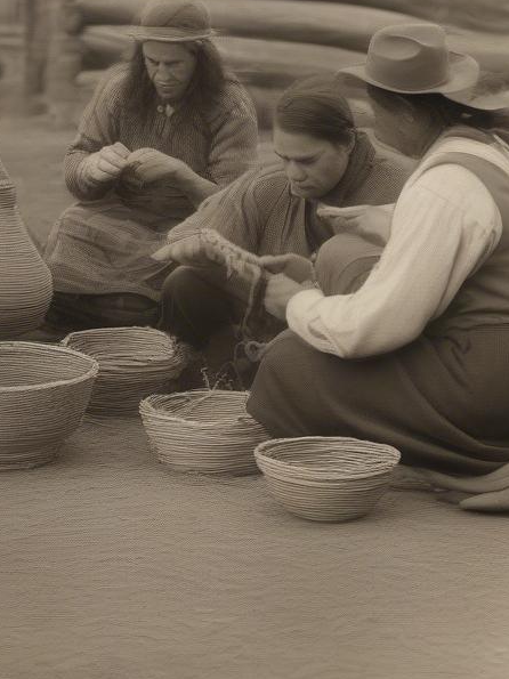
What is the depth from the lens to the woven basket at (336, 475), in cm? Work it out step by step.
Opposite edges: (254, 459), (400, 459)
Actual span parallel to the image plane ≈ 34.5 cm
Span in pixels = 400 - 254 = 146 px
Focal length ≈ 1570 px
Distance from the camera = focal length · actual span / span in pixels = 1570 · 34.5 / 146 = 371.0 cm
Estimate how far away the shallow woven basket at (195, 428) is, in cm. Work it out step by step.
Opposite edges: (144, 433), (265, 433)
Actual span parallel to the image plane ≈ 31.7 cm
Span in pixels = 265 - 144 = 121 px
Distance from the camera = focal length · actual span / span in pixels = 1570 · 31.7 / 121 = 411.3 cm
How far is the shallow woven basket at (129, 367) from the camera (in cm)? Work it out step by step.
Opposite edges: (63, 346), (180, 347)
Actual span parallel to the image plane ≈ 35.7 cm
Span in pixels = √((180 - 63)² + (347 - 346)²) = 117 px
Distance from the camera = focal length · actual span / span in pixels = 1570 · 35.7 / 117 = 479.1 cm
